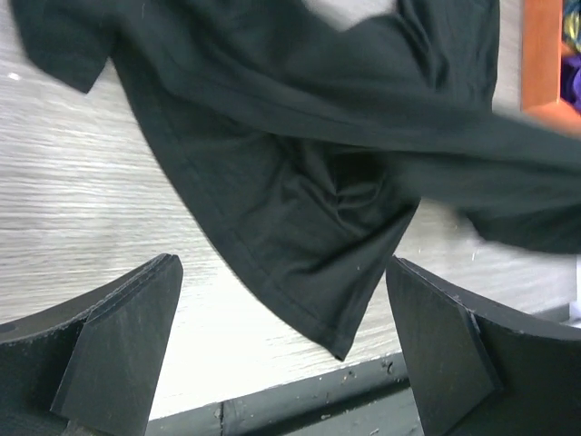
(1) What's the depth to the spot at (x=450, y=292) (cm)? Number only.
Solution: 10
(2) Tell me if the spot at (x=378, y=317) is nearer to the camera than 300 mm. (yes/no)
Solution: No
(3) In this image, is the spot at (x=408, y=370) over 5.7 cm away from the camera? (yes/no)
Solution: Yes
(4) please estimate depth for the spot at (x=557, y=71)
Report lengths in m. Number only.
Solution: 0.50
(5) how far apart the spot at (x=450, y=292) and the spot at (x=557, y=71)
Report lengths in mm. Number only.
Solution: 571
